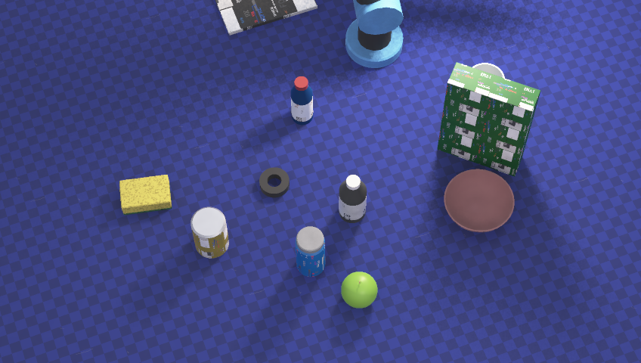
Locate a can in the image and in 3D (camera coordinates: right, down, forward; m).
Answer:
(209, 232), at (-0.233, 0.107, 2.649)

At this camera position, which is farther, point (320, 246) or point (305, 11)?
point (305, 11)

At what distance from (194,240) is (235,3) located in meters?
0.66

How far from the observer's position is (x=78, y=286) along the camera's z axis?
2.71m

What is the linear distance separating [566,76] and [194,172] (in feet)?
2.95

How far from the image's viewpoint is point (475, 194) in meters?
2.81

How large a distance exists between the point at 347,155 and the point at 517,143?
15.50 inches

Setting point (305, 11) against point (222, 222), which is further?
point (305, 11)

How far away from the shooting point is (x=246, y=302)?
269.3 centimetres

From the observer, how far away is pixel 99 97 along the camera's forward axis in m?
2.94

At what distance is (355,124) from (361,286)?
44.0 cm

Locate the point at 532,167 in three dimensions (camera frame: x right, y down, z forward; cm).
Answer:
(47.9, -3.2, 284.2)

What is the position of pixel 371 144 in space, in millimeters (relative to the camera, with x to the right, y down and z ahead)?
(116, -84, 2872)

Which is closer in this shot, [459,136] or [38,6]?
[459,136]

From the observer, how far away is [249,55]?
9.806 ft

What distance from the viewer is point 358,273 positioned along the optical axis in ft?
8.71

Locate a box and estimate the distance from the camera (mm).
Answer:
(487, 119), 2674 mm

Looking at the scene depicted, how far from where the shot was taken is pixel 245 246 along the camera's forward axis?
2754mm

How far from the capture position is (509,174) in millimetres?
2831
